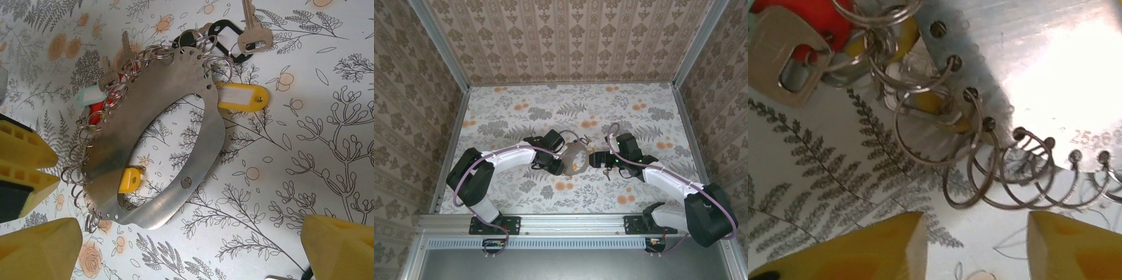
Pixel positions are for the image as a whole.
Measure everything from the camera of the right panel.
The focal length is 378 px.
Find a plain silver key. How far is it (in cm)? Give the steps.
Pixel: (779, 56)
Edges: (756, 89), (803, 20)
Span in pixels = √((803 - 756)² + (89 - 20)²) = 83 px
Real span ≈ 2.3 cm
Depth = focal length · real span / span in pixels = 378 · 2.3 / 83 = 10.5 cm
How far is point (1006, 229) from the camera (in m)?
0.123
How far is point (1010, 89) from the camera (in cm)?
10.4
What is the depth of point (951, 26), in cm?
9.8
